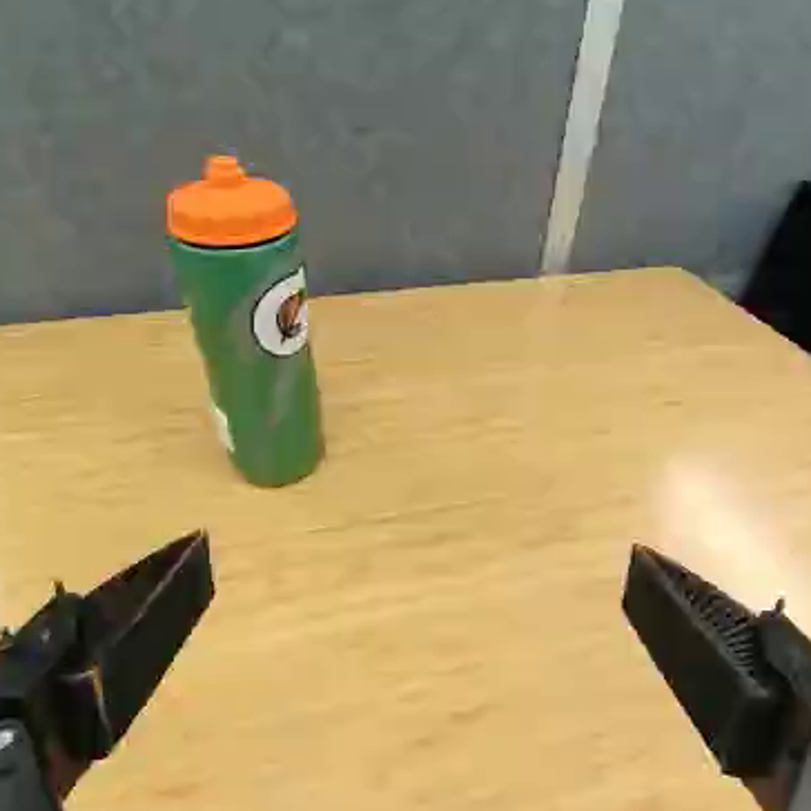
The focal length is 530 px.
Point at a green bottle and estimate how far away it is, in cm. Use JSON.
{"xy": [235, 250], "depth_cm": 28.3}
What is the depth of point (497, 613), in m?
0.325
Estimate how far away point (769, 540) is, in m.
0.372
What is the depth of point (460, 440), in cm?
44.7
